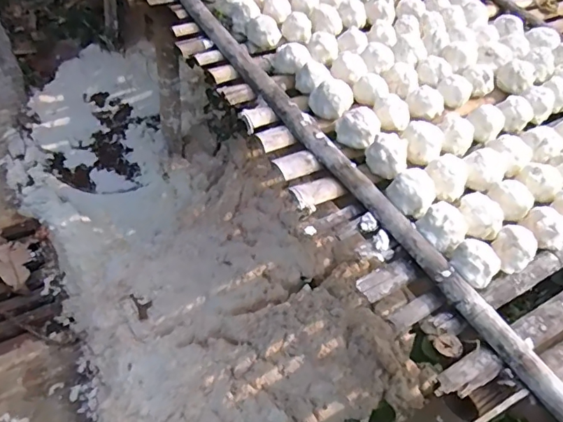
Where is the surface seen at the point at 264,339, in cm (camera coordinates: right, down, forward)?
(-4.5, 33.4, 127.4)

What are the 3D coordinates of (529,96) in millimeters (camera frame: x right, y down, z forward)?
(513, -238, 1035)

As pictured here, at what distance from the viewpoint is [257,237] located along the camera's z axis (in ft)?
4.806

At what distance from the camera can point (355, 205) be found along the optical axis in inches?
33.12

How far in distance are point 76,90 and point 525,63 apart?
164.2 cm

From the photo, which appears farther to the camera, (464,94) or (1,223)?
(1,223)

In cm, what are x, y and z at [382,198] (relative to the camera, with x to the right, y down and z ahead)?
(16.7, -2.0, 81.6)

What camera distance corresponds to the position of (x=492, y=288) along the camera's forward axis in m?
0.763

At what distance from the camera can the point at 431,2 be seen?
123.4 centimetres

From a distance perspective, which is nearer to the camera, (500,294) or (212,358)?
(500,294)

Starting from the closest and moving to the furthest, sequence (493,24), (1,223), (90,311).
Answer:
(493,24) < (90,311) < (1,223)

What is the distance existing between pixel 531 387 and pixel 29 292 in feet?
4.435

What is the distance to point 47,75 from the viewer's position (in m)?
2.012

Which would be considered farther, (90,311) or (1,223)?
(1,223)

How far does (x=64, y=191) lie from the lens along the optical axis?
170.7cm

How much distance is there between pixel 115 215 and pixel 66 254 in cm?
21.7

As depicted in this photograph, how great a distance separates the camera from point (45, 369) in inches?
52.59

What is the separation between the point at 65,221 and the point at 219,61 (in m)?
0.876

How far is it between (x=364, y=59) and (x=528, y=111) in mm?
342

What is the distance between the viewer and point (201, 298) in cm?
135.9

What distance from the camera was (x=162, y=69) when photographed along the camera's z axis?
1.388 m

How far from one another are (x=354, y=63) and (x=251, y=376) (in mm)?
776

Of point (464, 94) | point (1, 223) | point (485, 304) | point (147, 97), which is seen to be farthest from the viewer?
point (147, 97)
